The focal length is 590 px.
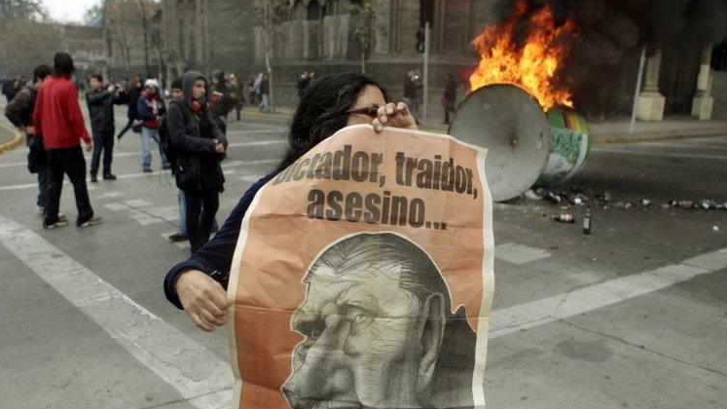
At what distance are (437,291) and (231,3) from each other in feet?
130

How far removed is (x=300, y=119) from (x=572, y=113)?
8.90m

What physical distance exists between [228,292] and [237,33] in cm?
3902

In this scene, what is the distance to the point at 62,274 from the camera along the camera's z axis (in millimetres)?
5599

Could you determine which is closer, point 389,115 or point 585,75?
point 389,115

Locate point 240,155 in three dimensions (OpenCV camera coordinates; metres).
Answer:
(-2.82, -1.13, 13.48)

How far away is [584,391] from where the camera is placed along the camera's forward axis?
11.5ft

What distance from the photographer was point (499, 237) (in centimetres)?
717

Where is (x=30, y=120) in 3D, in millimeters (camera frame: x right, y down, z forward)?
(-4559, -1153, 8022)

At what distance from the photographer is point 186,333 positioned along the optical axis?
14.1 feet

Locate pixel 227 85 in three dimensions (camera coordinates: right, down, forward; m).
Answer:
(-4.86, -4.25, 20.87)

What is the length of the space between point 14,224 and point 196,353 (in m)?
4.86

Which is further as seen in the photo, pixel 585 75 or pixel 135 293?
pixel 585 75

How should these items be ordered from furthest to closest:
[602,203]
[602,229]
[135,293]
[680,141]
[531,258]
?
[680,141] → [602,203] → [602,229] → [531,258] → [135,293]

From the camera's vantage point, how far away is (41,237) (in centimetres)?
688

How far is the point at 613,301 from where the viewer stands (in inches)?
200

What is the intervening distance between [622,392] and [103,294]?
13.5 feet

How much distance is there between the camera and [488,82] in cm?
1113

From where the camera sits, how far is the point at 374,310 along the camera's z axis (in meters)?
1.51

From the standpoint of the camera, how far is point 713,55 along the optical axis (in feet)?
83.8

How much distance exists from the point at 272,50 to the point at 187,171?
28.6 meters

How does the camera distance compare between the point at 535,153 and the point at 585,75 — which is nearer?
the point at 535,153

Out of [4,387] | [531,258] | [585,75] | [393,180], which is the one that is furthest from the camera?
[585,75]
